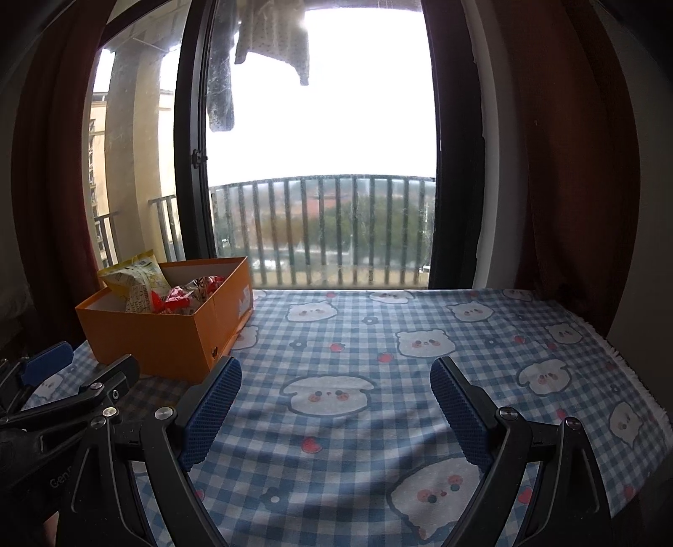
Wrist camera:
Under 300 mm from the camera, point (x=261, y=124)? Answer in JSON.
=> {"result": false}
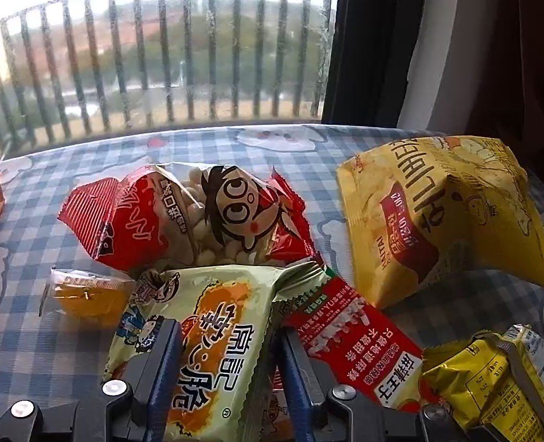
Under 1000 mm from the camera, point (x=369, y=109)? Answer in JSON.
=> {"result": true}
